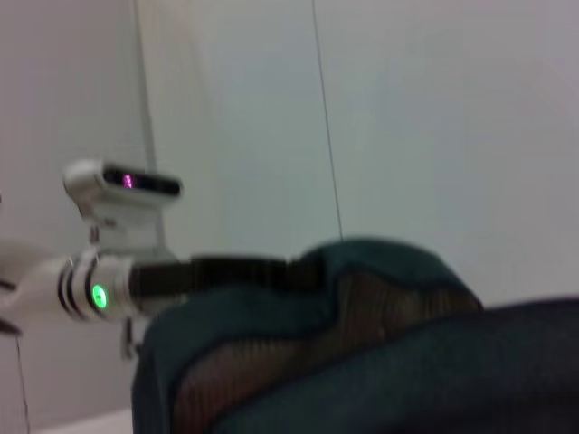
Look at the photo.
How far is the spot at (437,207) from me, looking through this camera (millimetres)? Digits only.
563
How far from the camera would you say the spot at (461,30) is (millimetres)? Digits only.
516
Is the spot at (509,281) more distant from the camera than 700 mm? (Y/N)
N
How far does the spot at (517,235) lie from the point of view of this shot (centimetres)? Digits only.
49.4
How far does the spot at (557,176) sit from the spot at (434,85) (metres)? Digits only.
0.155
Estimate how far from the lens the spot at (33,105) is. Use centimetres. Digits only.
119.6
